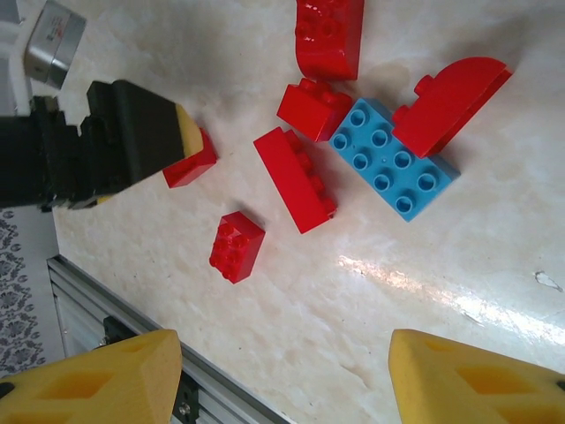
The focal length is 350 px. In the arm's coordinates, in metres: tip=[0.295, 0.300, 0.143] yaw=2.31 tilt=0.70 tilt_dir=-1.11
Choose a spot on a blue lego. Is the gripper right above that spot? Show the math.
Blue lego: pixel (409, 181)
Spot straight below the gripper: (433, 229)
Offset right in the picture ≈ -0.009 m
Offset up in the picture ≈ 0.029 m
Picture right, in the arm's axes = (cos(yaw), sin(yaw)) = (cos(2.31), sin(2.31)) = (-0.674, 0.739)
Picture up, in the arm's axes = (-sin(yaw), cos(yaw)) = (-0.739, -0.674)
Move = offset right × picture right + offset up × picture up = -0.009 × (-0.674, 0.739) + 0.029 × (-0.739, -0.674) = (-0.015, -0.026) m
Goal = tip + move = (0.295, 0.300) + (-0.015, -0.026) = (0.280, 0.274) m
Length of the move = √((-0.015)² + (-0.026)²) = 0.030 m
Lined up (within 0.02 m)? 0.030 ≥ 0.02, so no
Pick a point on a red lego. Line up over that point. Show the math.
Red lego: pixel (452, 96)
Spot straight below the gripper: (433, 229)
Offset right in the picture ≈ 0.010 m
Offset up in the picture ≈ 0.068 m
Picture right, in the arm's axes = (cos(yaw), sin(yaw)) = (cos(2.31), sin(2.31)) = (-0.674, 0.739)
Picture up, in the arm's axes = (-sin(yaw), cos(yaw)) = (-0.739, -0.674)
Move = offset right × picture right + offset up × picture up = 0.010 × (-0.674, 0.739) + 0.068 × (-0.739, -0.674) = (-0.057, -0.038) m
Goal = tip + move = (0.295, 0.300) + (-0.057, -0.038) = (0.238, 0.262) m
Length of the move = √((-0.057)² + (-0.038)²) = 0.069 m
Lined up already (within 0.02 m)? 0.069 ≥ 0.02, so no
